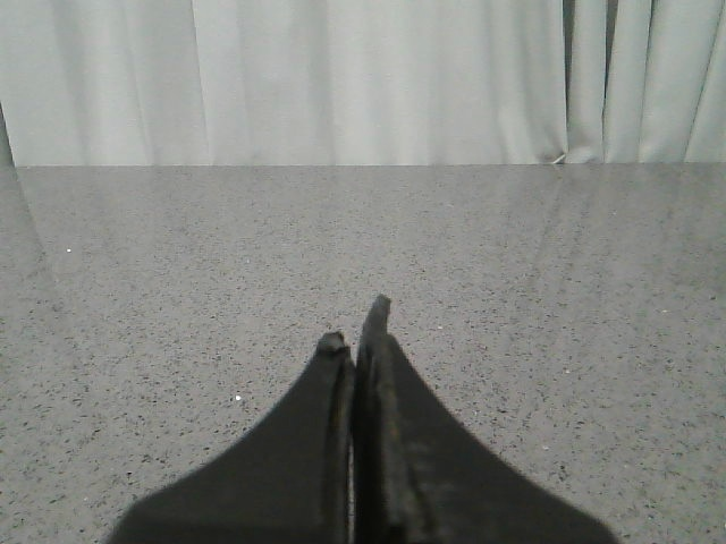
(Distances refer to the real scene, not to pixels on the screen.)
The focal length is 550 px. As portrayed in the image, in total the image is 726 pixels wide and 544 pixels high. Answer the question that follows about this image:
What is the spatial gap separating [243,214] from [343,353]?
1.858 ft

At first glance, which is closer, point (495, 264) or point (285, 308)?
point (285, 308)

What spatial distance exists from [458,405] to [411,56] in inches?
21.46

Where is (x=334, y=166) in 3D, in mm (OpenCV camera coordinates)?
(-45, -121, 829)

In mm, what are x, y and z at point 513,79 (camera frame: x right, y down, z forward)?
(209, -234, 782)

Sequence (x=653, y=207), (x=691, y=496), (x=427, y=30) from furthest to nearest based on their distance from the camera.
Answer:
(x=427, y=30) → (x=653, y=207) → (x=691, y=496)

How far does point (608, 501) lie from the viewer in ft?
0.963

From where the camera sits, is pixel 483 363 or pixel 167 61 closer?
pixel 483 363

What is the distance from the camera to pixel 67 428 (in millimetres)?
345

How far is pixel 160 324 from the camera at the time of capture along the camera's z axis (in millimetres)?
448

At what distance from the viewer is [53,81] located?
78.4 centimetres

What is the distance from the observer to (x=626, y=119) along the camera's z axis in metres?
0.805

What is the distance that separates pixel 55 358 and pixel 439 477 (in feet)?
1.369

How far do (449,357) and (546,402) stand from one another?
0.240 ft

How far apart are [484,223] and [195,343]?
0.349 meters

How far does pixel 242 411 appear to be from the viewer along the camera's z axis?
35.7cm

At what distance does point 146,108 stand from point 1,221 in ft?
0.820

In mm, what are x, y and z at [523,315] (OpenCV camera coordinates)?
(130, 56, 456)

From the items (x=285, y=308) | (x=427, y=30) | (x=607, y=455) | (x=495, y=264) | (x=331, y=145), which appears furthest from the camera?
(x=331, y=145)

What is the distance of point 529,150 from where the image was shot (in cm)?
83.0

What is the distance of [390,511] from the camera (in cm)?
6.7

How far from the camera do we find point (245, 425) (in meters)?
0.345

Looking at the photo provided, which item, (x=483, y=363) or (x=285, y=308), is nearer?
(x=483, y=363)
